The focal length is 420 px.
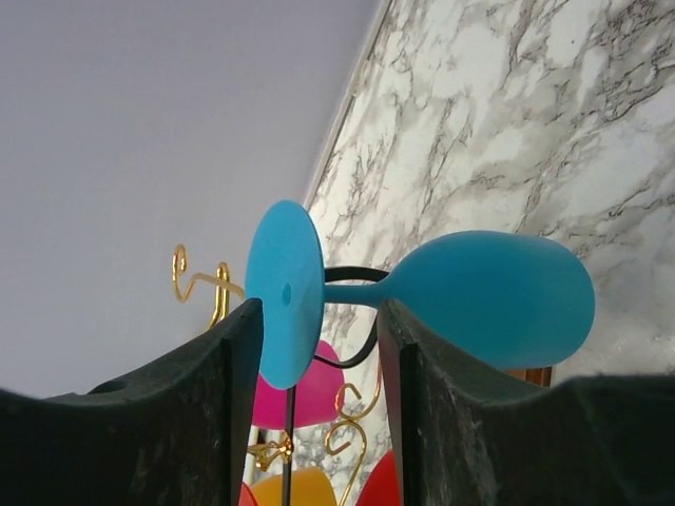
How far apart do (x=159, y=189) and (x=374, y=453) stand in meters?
0.497

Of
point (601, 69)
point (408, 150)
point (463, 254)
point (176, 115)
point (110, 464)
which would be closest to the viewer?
point (110, 464)

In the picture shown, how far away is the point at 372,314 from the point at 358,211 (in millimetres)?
147

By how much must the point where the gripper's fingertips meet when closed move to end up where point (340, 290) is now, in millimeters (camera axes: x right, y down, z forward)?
(7, -3, 34)

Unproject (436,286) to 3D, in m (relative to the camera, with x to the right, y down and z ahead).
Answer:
(0.044, 0.014, 0.189)

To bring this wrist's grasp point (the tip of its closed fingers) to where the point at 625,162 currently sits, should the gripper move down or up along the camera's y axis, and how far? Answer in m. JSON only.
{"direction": "up", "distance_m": 0.083}

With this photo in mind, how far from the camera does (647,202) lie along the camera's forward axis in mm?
279

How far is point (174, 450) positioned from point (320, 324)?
0.255 ft

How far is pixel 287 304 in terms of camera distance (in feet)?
0.538

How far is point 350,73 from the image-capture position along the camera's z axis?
2.008ft

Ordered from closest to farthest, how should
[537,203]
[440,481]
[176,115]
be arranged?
[440,481], [537,203], [176,115]

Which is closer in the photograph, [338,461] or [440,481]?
[440,481]

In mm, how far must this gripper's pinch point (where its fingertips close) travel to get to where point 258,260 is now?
50

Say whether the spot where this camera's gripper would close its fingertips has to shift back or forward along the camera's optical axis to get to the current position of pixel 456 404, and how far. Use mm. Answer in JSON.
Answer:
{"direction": "back", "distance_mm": 87}

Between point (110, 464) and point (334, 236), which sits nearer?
point (110, 464)

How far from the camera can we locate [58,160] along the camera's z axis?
1.809ft

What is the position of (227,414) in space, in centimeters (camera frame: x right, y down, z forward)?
(-2.6, 3.7, 9.7)

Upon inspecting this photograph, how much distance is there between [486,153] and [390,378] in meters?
0.330

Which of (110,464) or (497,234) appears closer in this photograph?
(110,464)

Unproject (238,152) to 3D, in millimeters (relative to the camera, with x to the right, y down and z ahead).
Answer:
(-157, -160, 645)

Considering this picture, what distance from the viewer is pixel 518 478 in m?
0.047

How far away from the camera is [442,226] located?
447 mm

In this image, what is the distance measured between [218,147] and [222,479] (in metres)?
0.594

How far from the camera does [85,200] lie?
1.988ft

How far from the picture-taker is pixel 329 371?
1.308 feet

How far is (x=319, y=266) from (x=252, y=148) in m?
0.552

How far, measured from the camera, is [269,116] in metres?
0.621
